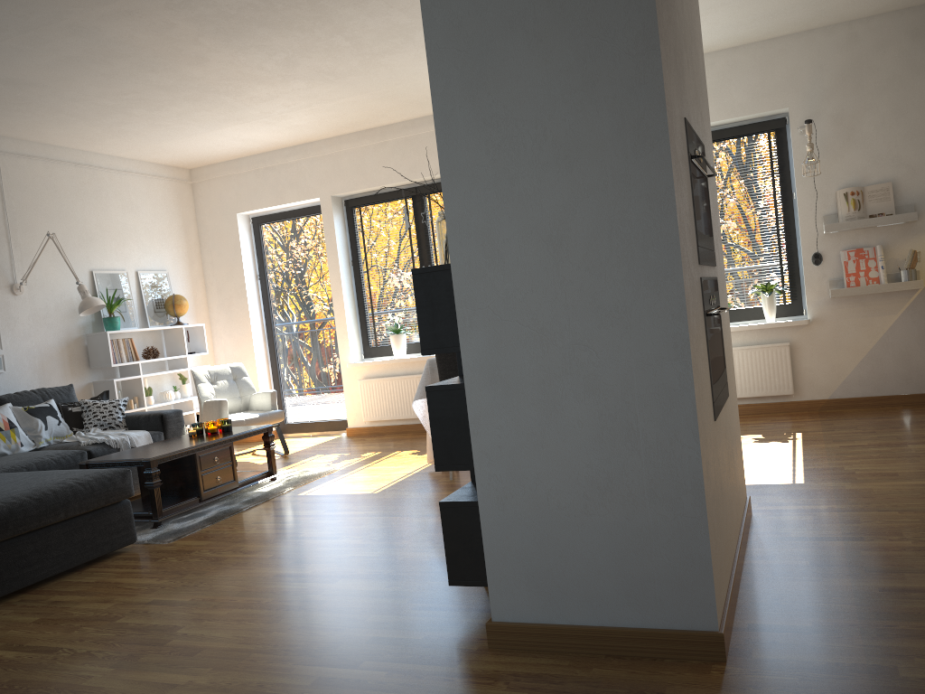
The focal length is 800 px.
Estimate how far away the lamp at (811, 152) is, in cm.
578.8
